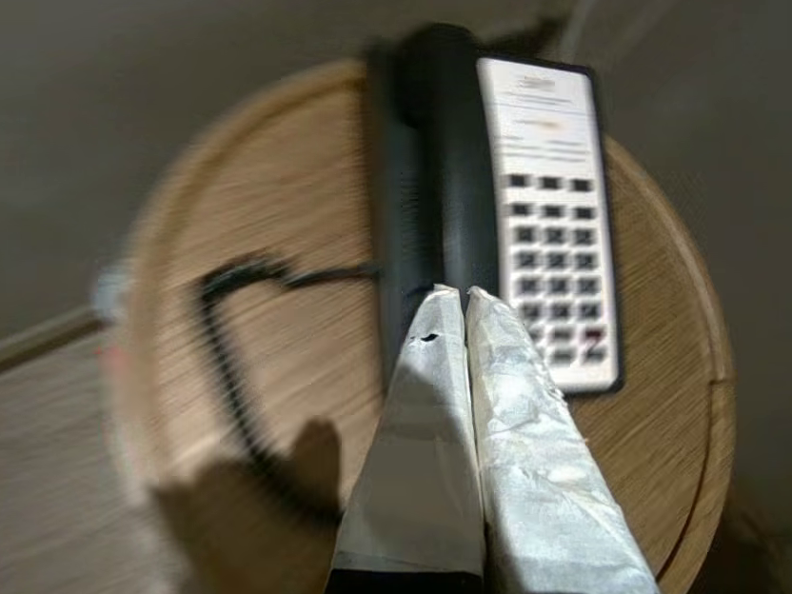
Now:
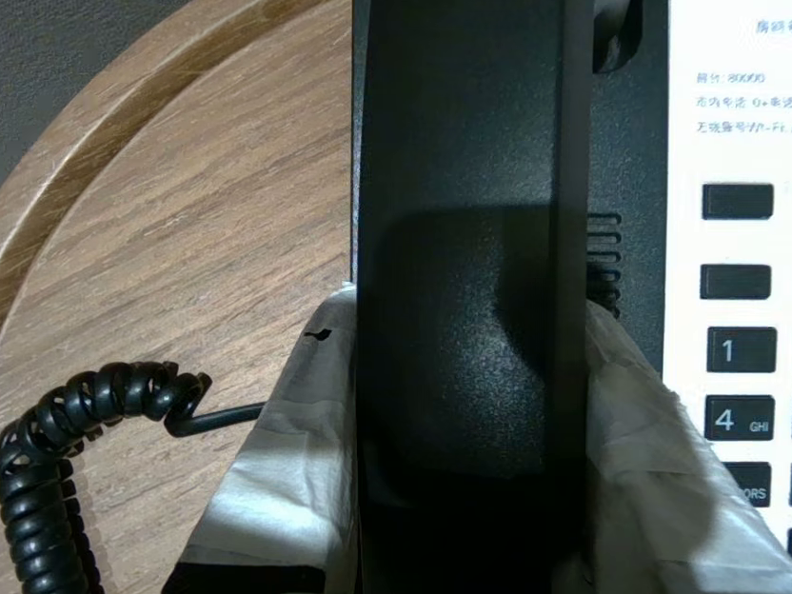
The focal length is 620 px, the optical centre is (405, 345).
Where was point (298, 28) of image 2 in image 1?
[322, 106]
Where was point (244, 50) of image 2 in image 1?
[296, 113]
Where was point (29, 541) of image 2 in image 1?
[209, 332]
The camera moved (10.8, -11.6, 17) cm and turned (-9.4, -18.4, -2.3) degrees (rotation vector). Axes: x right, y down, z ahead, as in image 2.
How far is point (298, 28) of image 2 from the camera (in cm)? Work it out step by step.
Match in image 1: (322, 106)
Lens distortion: small
Corrected for the turn = (322, 106) rotated by (9.4, 18.4, 2.3) degrees = (538, -24)
Disparity in x = 538 - 298 = 240 px
Pixels from centre = 538 - 405 = 133 px
Depth = (focal length * move right - pixels from centre * move ahead) / disparity = (620 * 10.8 - 133 * 17) / 240 = (6696 - 2261) / 240 = 4435 / 240 = 18.5 cm
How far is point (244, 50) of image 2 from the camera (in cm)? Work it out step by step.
Match in image 1: (296, 113)
Lens distortion: small
Corrected for the turn = (296, 113) rotated by (9.4, 18.4, 2.3) degrees = (509, -12)
Disparity in x = 509 - 244 = 265 px
Pixels from centre = 509 - 405 = 104 px
Depth = (focal length * move right - pixels from centre * move ahead) / disparity = (620 * 10.8 - 104 * 17) / 265 = (6696 - 1768) / 265 = 4928 / 265 = 18.6 cm
